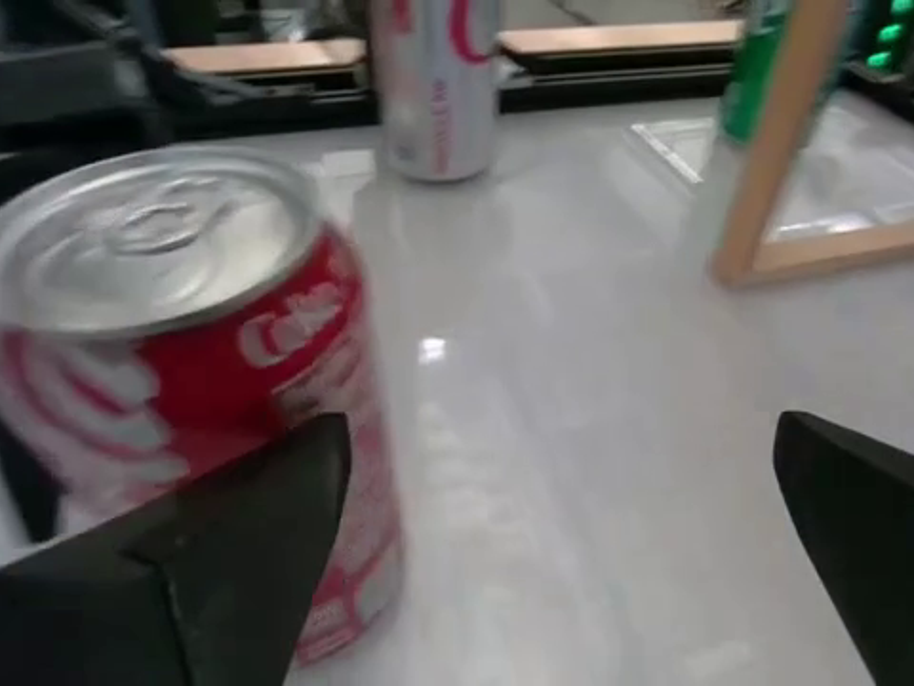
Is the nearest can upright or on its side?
Upright
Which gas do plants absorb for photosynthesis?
Carbon dioxide
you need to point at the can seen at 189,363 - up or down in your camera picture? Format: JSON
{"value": "up"}
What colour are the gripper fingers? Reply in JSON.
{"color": "black"}
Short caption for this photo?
Drink cans on a shiny white table
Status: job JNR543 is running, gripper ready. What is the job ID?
JNR543
